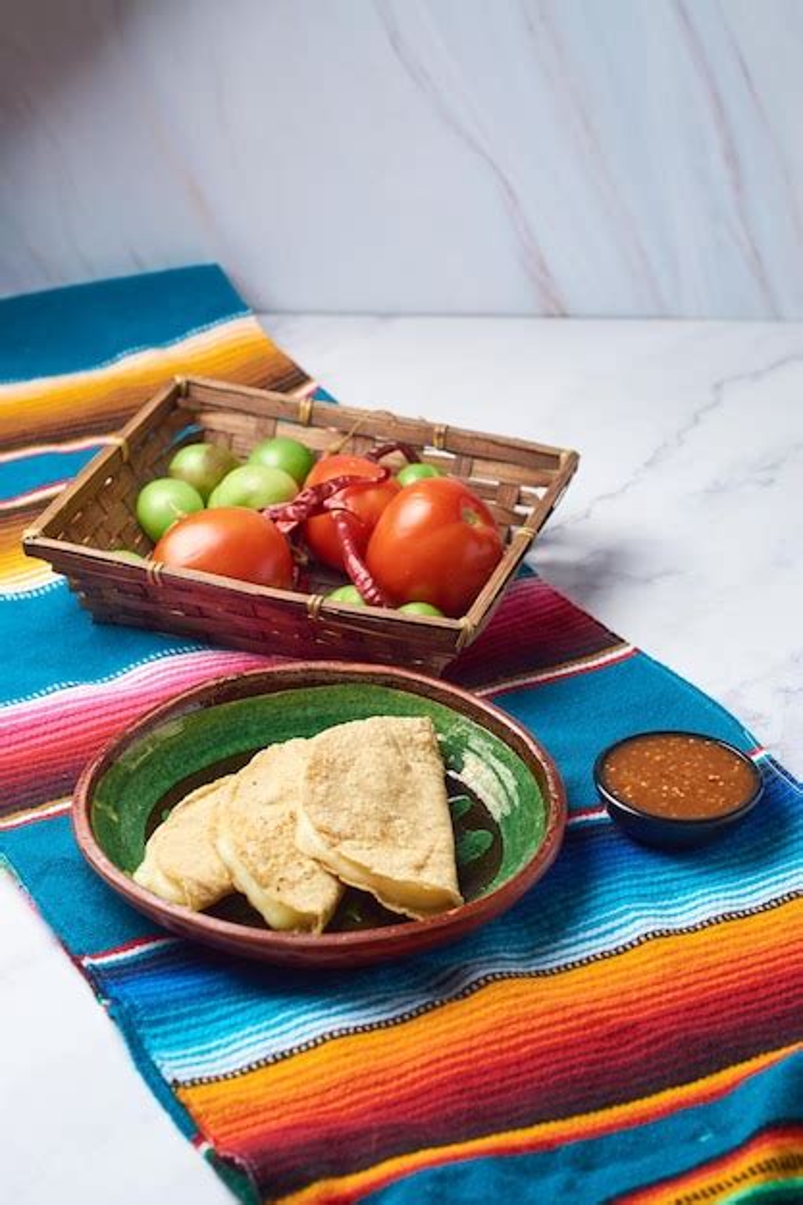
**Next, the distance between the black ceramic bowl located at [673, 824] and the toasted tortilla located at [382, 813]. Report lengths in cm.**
12.8 cm

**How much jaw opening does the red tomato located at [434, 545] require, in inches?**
2.6 in

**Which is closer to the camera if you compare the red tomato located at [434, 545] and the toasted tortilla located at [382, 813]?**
The toasted tortilla

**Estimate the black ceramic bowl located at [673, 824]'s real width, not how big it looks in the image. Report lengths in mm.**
67 mm

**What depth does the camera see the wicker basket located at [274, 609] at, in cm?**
125.2 cm

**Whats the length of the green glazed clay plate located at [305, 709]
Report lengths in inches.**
8.6 in

